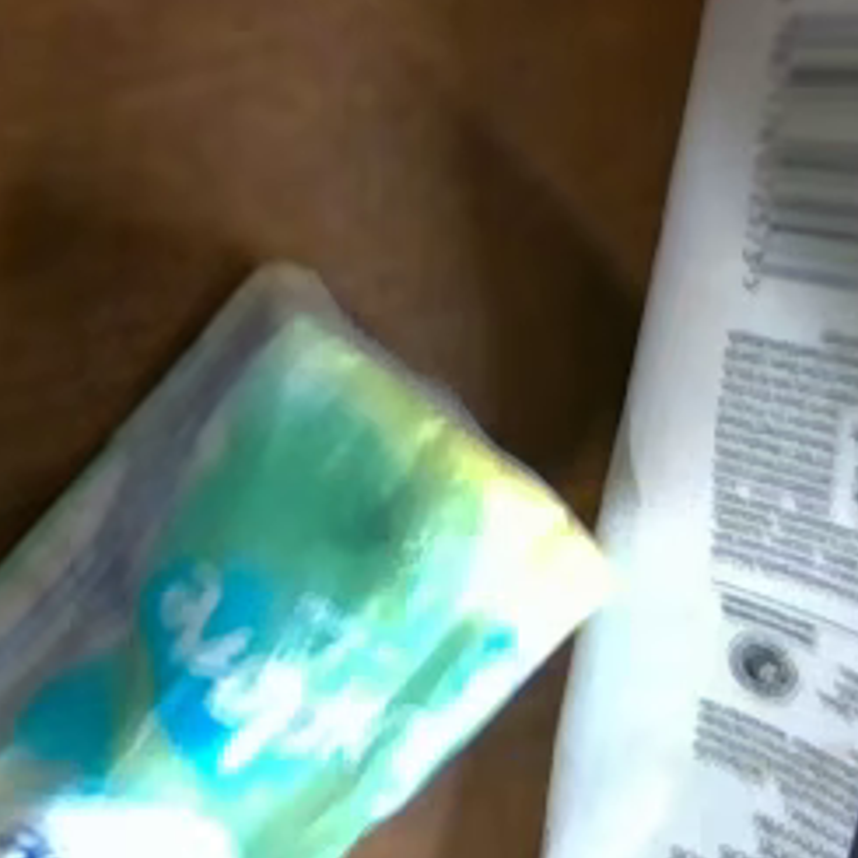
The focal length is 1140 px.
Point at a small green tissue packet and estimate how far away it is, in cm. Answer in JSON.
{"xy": [306, 576], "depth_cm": 11.6}
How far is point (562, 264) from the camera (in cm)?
14.6
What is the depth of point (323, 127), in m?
0.137
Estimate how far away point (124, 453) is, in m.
0.131
